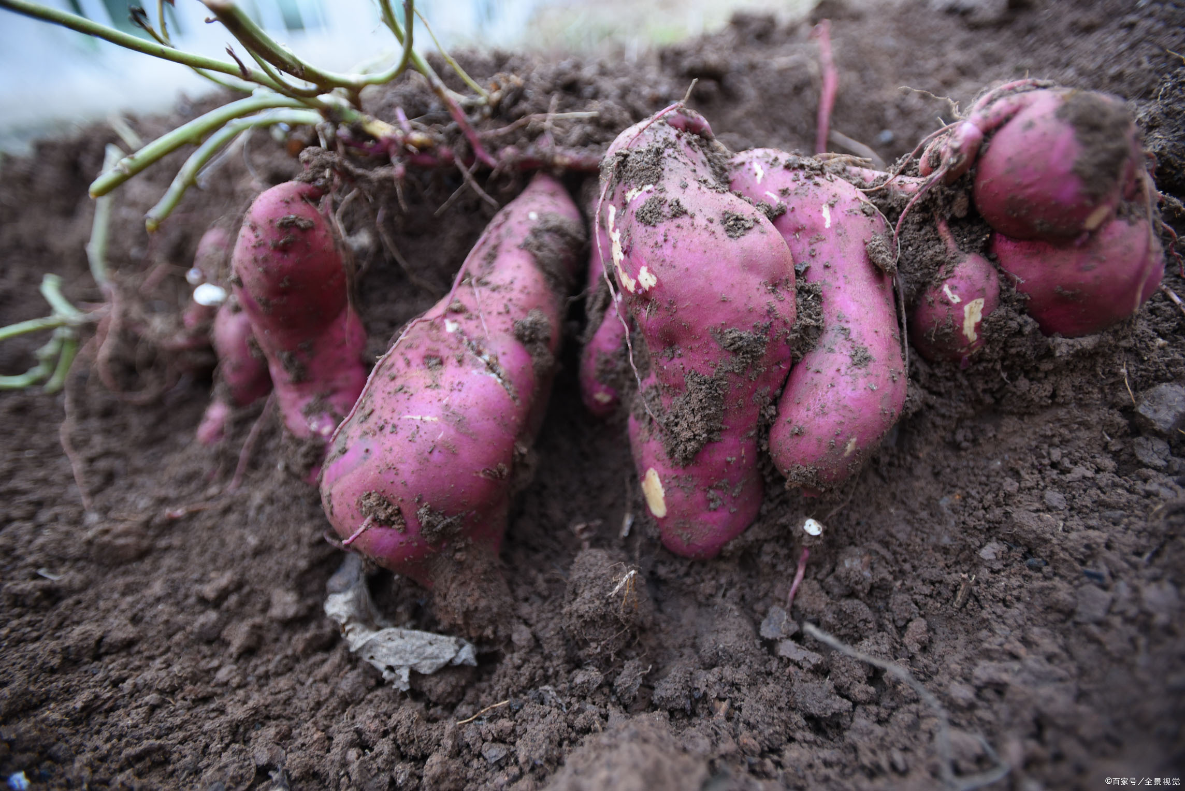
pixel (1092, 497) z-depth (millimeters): 220
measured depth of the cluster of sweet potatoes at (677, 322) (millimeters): 232
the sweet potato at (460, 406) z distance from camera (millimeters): 251
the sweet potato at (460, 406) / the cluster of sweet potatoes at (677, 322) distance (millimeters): 85
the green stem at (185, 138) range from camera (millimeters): 278
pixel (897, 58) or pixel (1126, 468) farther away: pixel (897, 58)
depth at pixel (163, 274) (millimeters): 414
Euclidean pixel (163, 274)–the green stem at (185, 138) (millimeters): 169
